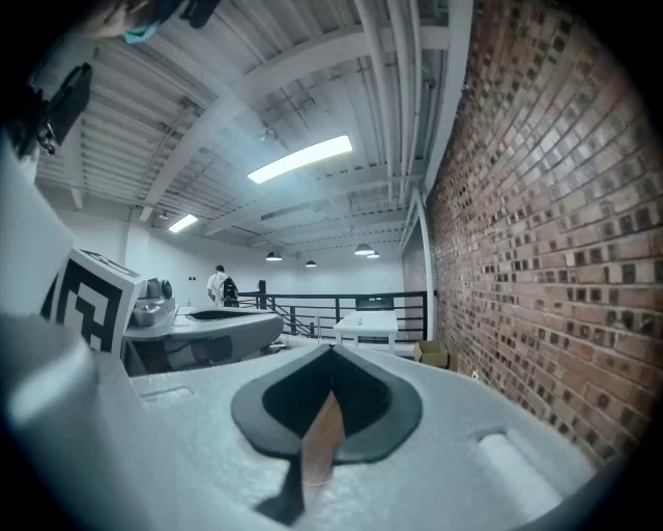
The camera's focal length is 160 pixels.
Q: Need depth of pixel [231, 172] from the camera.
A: 2.14 m
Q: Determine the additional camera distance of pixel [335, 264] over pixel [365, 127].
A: 5.68 m
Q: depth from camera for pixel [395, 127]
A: 1.51 m
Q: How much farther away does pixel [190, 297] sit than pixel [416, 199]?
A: 1.39 m
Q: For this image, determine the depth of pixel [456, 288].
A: 1.42 m
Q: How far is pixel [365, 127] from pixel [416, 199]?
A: 1.28 m
